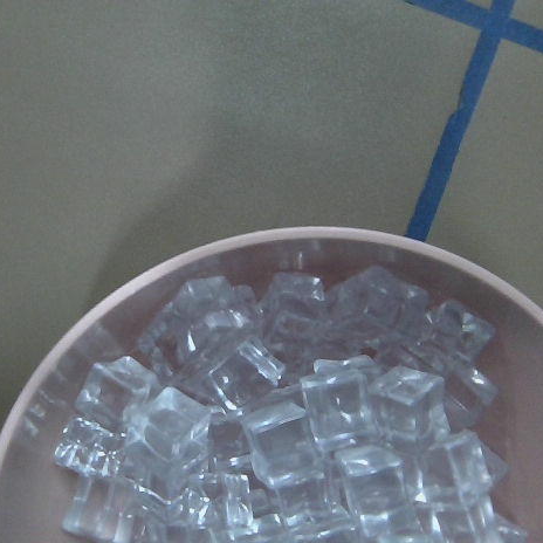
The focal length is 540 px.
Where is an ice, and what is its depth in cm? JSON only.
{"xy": [119, 385], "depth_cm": 20.0}
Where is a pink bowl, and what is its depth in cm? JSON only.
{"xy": [528, 426], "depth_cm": 19.5}
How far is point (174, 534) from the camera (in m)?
0.205
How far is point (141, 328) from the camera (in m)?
0.197
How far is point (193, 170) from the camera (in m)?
0.253
